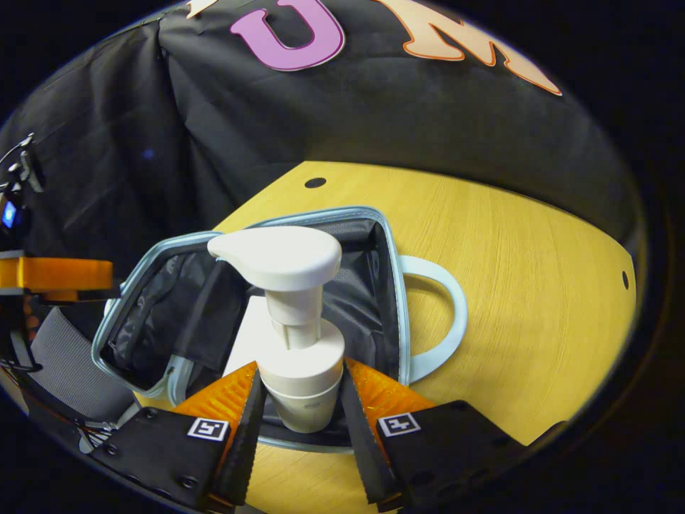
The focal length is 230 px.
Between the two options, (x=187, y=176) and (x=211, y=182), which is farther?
(x=211, y=182)

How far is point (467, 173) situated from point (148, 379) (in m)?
0.751

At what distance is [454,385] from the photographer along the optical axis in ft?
0.663

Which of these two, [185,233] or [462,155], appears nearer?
[462,155]

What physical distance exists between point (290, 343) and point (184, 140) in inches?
34.15

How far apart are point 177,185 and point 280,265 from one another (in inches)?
33.00

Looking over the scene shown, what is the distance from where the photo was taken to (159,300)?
26.3cm

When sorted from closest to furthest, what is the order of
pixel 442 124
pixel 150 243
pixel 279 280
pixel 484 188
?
1. pixel 279 280
2. pixel 442 124
3. pixel 484 188
4. pixel 150 243

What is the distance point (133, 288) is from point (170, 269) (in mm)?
85

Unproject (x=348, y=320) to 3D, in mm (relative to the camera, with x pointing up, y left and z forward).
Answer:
(-85, -9, 258)

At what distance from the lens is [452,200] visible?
44.0 cm

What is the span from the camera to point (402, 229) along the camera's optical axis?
1.323ft

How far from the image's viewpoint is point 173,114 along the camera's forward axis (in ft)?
1.528

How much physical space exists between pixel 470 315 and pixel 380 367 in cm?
15.5

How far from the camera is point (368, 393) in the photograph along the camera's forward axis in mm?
95

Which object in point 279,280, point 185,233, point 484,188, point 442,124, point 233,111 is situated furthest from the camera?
point 185,233

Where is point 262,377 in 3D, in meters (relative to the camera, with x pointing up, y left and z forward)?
(-0.071, 0.038, 0.097)

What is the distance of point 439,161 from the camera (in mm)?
464

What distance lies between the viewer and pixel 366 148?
20.48 inches

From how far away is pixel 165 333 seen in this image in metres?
0.224

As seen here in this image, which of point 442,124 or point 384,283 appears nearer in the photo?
point 384,283

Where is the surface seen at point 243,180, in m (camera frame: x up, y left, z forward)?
(0.335, 0.363, 0.760)

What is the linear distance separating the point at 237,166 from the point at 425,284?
0.758m
